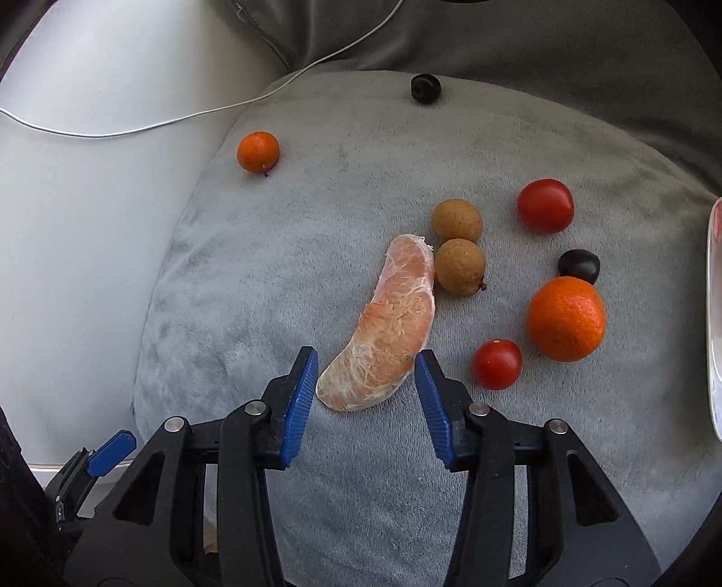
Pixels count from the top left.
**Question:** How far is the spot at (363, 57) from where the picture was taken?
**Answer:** about 22.3 centimetres

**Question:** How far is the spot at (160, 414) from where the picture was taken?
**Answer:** about 20.2 centimetres

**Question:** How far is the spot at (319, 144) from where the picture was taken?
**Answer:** about 20.1 centimetres

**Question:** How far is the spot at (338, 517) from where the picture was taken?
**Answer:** about 13.0 centimetres

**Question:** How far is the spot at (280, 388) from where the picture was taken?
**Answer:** about 9.1 centimetres

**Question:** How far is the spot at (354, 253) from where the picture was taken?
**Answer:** about 17.1 centimetres

